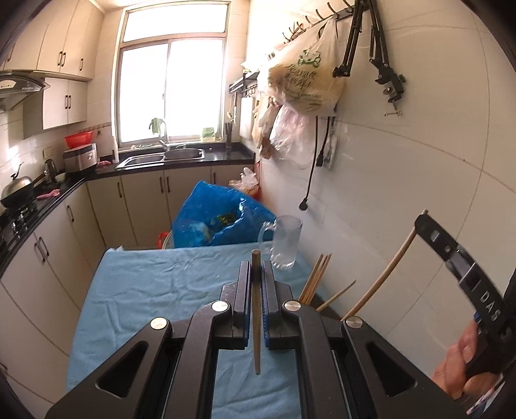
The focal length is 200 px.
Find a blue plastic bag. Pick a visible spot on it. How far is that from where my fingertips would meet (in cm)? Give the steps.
Where the fingertips would meet: at (255, 267), depth ≈ 13.1 cm
Blue plastic bag: at (215, 216), depth ≈ 92.5 cm
Ahead = object depth - fingertip depth = 92.5 - 13.1 = 79.4 cm
Right of the fingertips ≈ -19.0 cm
Down from the fingertips ≈ -3.3 cm
Distance = √(ahead² + right² + down²) = √(79.4² + (-19.0)² + (-3.3)²) = 81.7 cm
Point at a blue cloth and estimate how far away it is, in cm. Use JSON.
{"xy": [135, 287], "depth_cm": 46.7}
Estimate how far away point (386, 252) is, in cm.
42.6
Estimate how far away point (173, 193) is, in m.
1.46
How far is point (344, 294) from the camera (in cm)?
58.8
